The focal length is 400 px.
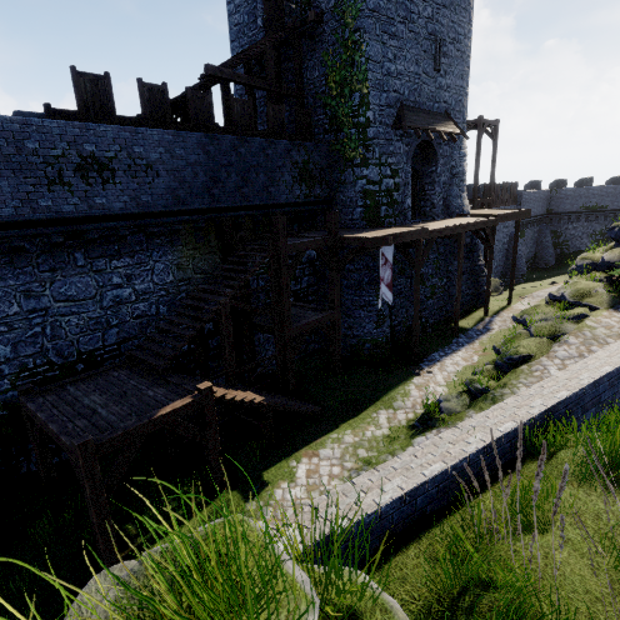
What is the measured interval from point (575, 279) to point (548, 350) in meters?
8.00

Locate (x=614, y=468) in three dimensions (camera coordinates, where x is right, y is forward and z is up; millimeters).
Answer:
(3430, 4661, -1797)

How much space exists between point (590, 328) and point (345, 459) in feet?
35.4

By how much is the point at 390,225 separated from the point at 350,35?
27.8 ft

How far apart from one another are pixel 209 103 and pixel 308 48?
7237 millimetres

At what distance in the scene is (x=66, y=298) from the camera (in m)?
11.9

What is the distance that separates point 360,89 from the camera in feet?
59.1

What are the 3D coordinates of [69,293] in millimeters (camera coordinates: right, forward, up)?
(-7434, 11985, 507)

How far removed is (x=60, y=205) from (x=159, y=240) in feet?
11.4

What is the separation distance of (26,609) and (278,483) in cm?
594

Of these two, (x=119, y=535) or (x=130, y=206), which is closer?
(x=119, y=535)

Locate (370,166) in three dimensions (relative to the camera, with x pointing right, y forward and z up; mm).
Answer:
(2773, 18929, 6616)

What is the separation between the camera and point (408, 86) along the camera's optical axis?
19937 millimetres

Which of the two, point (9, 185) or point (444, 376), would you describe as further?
point (444, 376)

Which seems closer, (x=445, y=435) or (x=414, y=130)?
(x=445, y=435)

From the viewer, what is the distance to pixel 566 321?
15.7 meters

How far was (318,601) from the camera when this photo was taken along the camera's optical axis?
8.59 feet

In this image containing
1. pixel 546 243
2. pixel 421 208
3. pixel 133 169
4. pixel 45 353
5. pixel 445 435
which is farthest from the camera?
pixel 546 243

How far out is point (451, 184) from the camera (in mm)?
24260

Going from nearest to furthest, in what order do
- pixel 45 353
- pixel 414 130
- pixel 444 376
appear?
pixel 45 353, pixel 444 376, pixel 414 130

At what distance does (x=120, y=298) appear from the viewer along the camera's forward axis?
43.4ft

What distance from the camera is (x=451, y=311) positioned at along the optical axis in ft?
81.6

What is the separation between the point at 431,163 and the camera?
910 inches
